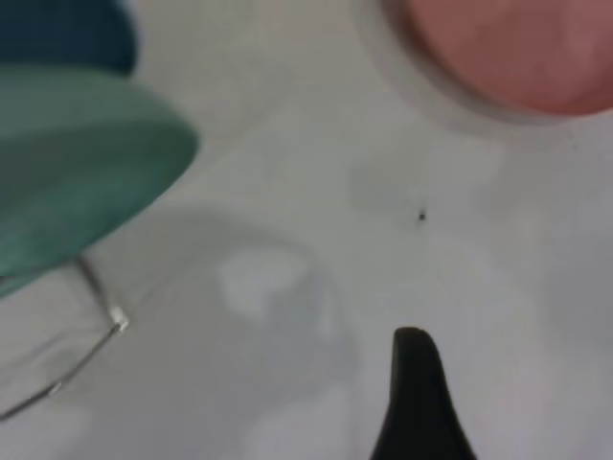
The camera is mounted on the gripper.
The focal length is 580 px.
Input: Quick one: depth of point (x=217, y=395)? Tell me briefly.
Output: The depth of point (x=217, y=395) is 0.298 m.
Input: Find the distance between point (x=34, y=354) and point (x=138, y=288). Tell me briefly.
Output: Point (x=34, y=354) and point (x=138, y=288) sit about 0.054 m from each other.
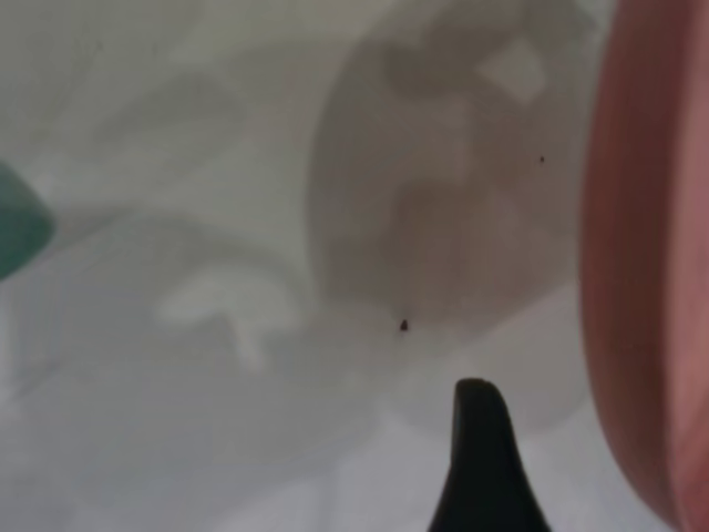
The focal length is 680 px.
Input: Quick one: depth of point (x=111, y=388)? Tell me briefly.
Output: The depth of point (x=111, y=388) is 0.236 m.
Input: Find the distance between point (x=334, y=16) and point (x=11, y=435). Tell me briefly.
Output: Point (x=334, y=16) and point (x=11, y=435) sit about 0.194 m from each other.
